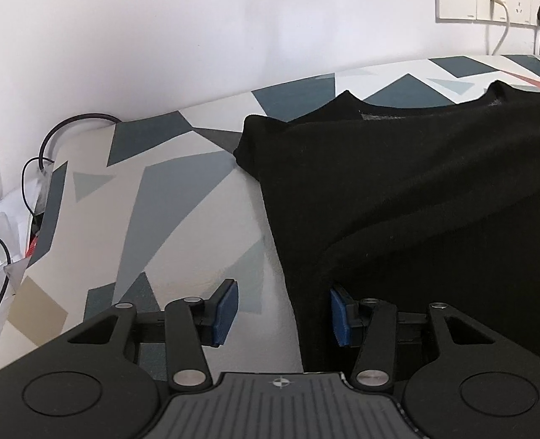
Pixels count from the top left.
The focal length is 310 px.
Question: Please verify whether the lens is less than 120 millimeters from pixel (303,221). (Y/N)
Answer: N

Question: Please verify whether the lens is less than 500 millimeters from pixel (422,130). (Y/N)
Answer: Y

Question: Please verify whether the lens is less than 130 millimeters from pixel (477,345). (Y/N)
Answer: Y

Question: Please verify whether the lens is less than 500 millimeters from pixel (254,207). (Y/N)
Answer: Y

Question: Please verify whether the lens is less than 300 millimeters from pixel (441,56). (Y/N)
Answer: N

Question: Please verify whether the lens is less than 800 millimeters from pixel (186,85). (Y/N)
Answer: Y

